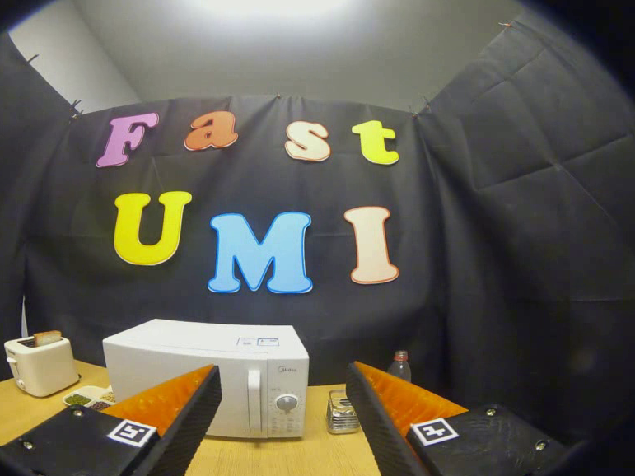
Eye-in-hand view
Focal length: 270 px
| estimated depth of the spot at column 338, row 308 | 82.7 cm |
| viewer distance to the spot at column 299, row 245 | 88.5 cm |
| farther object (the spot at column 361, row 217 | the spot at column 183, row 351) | The spot at column 361, row 217 |
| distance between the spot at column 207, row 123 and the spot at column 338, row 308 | 98.3 cm |
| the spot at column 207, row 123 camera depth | 98.4 cm |
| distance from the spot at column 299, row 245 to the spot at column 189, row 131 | 72.7 cm |
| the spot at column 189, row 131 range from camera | 95.8 cm |
